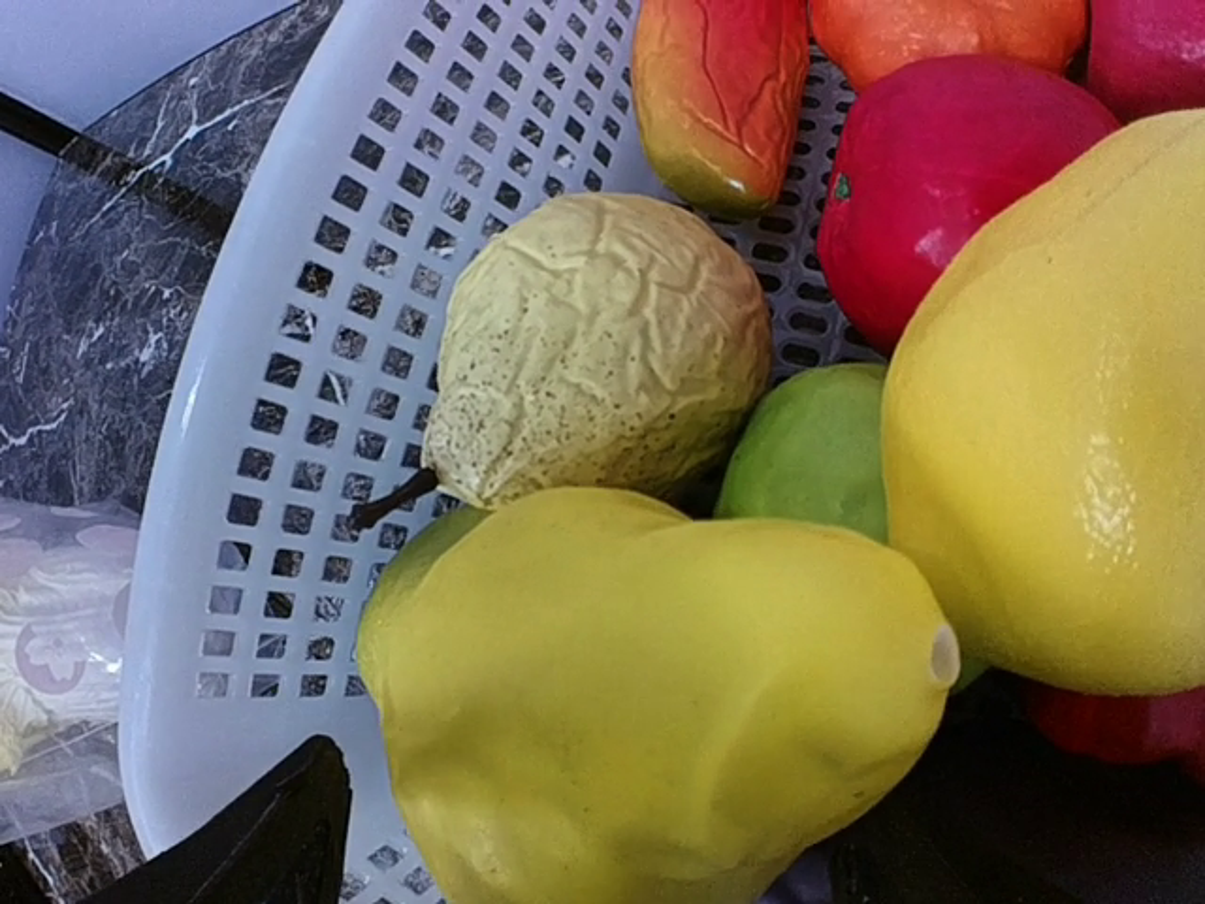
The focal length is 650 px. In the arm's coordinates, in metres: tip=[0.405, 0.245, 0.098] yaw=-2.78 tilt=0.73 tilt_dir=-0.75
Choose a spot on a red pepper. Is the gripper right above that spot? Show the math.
Red pepper: at (1111, 729)
Spot straight below the gripper: (587, 781)
Gap right in the image ≈ 0.087 m
Gap up in the image ≈ 0.003 m
Image right, in the arm's axes = (cos(yaw), sin(yaw)) = (cos(-2.78), sin(-2.78)) = (-0.935, -0.354)
Image up, in the arm's axes = (-sin(yaw), cos(yaw)) = (0.354, -0.935)
Move = gap right × image right + gap up × image up = 0.087 × (-0.935, -0.354) + 0.003 × (0.354, -0.935) = (-0.080, -0.034) m
New position = tip + move = (0.405, 0.245) + (-0.080, -0.034) = (0.325, 0.211) m
Length of the move = √((-0.080)² + (-0.034)²) = 0.087 m
Lined up (within 0.02 m)? 0.087 ≥ 0.02, so no
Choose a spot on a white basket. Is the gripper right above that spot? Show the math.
White basket: at (437, 117)
Spot straight below the gripper: (587, 781)
Gap right in the image ≈ -0.038 m
Gap up in the image ≈ 0.139 m
Image right, in the arm's axes = (cos(yaw), sin(yaw)) = (cos(-2.78), sin(-2.78)) = (-0.935, -0.354)
Image up, in the arm's axes = (-sin(yaw), cos(yaw)) = (0.354, -0.935)
Move = gap right × image right + gap up × image up = -0.038 × (-0.935, -0.354) + 0.139 × (0.354, -0.935) = (0.085, -0.117) m
New position = tip + move = (0.405, 0.245) + (0.085, -0.117) = (0.490, 0.128) m
Length of the move = √(0.085² + (-0.117)²) = 0.145 m
Lined up (within 0.02 m)? 0.145 ≥ 0.02, so no
